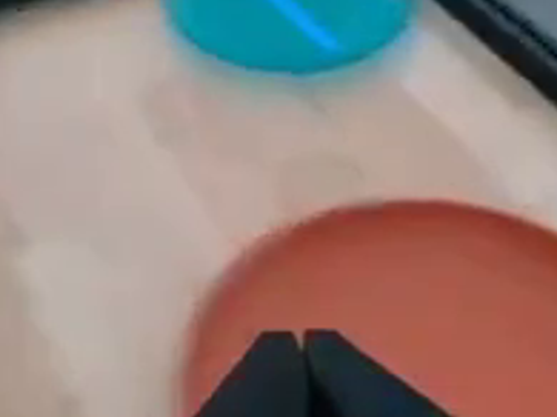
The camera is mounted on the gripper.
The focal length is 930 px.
**Question:** Which has more distance from the camera: the spot at [161, 367] or the spot at [215, 69]? Tell me briefly.
**Answer:** The spot at [215, 69] is the more distant one.

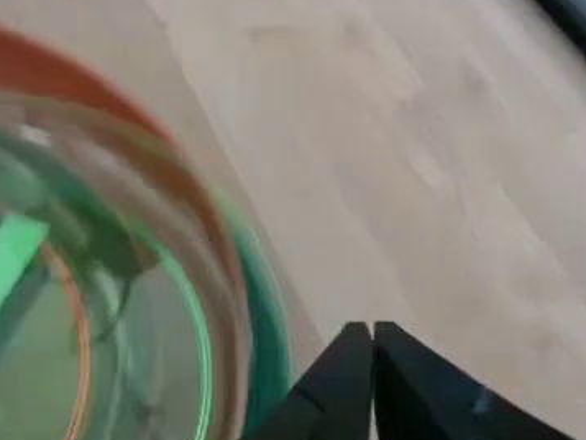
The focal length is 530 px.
**Question:** Which has more distance from the camera: the spot at [18, 192] or the spot at [429, 378]? Tell me briefly.
**Answer:** The spot at [18, 192] is the more distant one.

